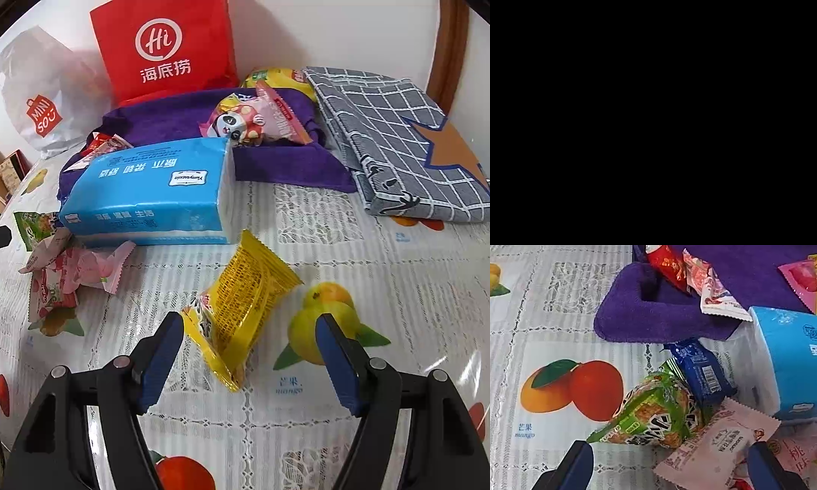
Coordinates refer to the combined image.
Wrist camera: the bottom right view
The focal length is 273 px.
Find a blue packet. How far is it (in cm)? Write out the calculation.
Pixel: (699, 369)
Edges: (684, 340), (719, 402)
Apparent size = √((719 − 684)² + (402 − 340)²) = 71 px
Real size ≈ 5.6 cm
Depth = focal length × real size / apparent size = 273 × 5.6 / 71 = 21.5 cm
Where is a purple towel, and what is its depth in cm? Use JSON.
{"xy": [742, 254], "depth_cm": 32.8}
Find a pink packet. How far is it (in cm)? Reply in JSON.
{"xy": [714, 448], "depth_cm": 16.3}
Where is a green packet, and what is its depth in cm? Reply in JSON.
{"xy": [653, 415], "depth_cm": 15.6}
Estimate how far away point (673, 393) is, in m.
0.16
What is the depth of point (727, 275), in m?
0.30
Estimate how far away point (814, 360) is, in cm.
18.1
